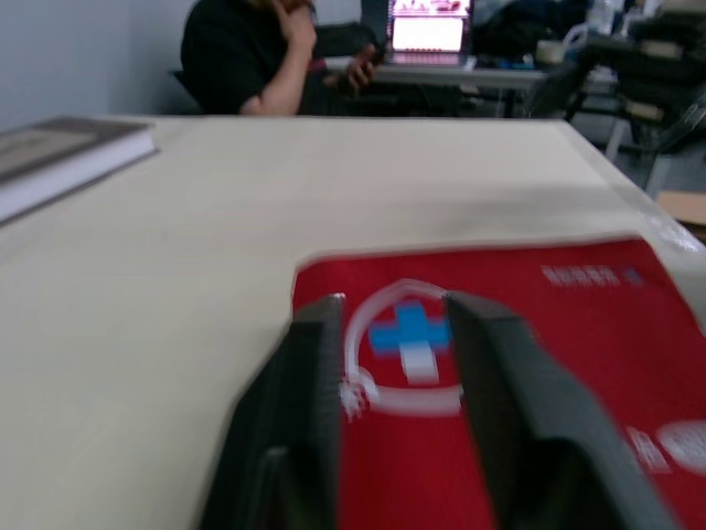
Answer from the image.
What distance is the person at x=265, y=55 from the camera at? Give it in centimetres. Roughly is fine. 91 centimeters.
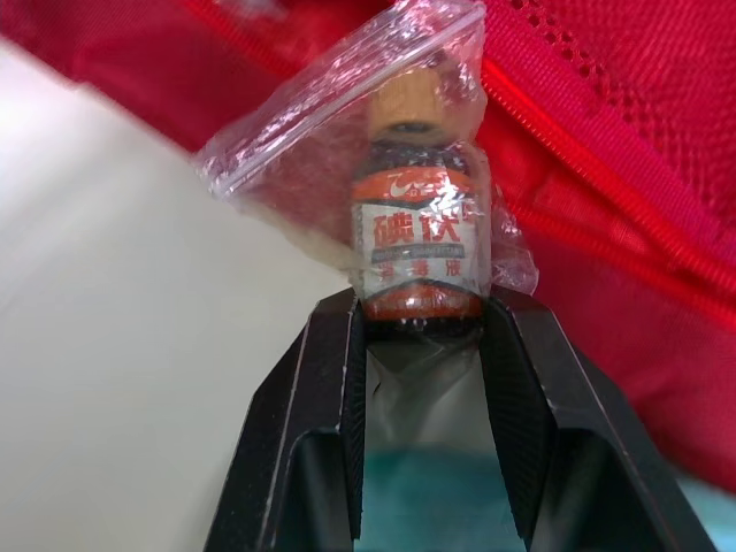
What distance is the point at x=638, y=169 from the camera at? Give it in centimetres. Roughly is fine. 9 centimeters.
